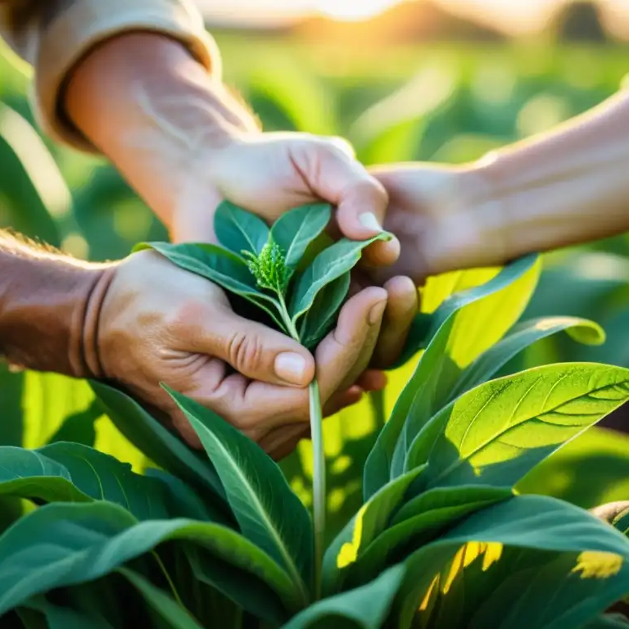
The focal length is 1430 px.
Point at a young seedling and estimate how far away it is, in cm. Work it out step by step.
Position in the image: (282, 289)
Endpoints: (255, 215), (319, 571)
Size in pixels = sqrt((319 - 255)**2 + (571 - 215)**2) = 362 px
True size ~ 23.0 cm
Distance = focal length * true size / size in pixels = 1430 * 23.0 / 362 = 90.9 cm
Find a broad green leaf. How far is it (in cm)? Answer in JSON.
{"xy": [48, 483], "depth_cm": 77.9}
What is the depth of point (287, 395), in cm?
92.7
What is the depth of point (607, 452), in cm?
115.8
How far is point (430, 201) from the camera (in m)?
1.117
